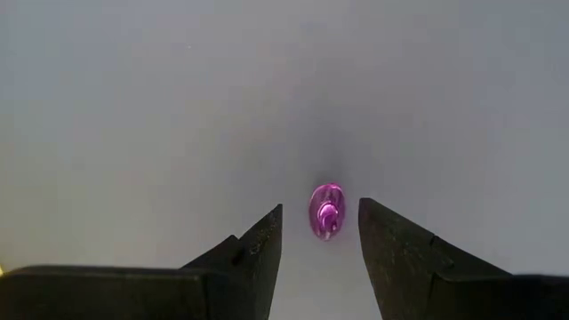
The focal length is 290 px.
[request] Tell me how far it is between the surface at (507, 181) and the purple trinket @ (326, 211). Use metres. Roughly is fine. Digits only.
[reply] 0.07
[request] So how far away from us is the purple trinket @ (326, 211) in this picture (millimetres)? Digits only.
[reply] 113
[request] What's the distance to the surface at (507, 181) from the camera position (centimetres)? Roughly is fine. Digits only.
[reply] 11
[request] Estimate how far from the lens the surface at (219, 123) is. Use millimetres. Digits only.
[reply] 115
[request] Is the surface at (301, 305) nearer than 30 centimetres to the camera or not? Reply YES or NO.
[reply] YES.
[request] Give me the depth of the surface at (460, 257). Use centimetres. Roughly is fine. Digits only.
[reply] 6
